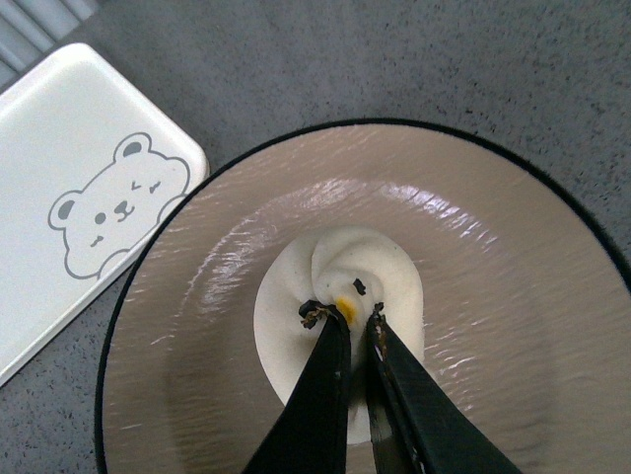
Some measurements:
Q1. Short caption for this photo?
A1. Gripper reaching a bun on a plate

Q2. What's the z-distance of the plate near x=493, y=296 from the camera (metres)? Tell me briefly.
A2. Close to 0.165 m.

Q3. depth from camera for the spot at x=35, y=429
In metres, please. Tell me briefly.
A3. It's roughly 0.239 m from the lens.

Q4. Would the steamed bun near x=340, y=265 be more than 0.04 m from the camera in this shot? True or false?
A4. true

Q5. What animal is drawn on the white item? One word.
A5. Bear

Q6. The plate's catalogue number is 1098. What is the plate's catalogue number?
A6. 1098

Q7. The spot at x=44, y=140 to the steamed bun near x=340, y=265, how far (metres)? Tell me briefly.
A7. I get 0.387 m.

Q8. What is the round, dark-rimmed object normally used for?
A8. Serving food

